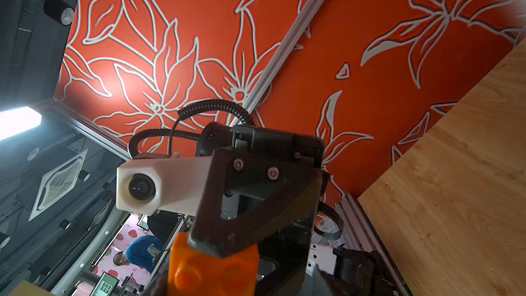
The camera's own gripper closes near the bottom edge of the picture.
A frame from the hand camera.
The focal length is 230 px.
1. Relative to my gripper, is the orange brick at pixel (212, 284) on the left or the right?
Left
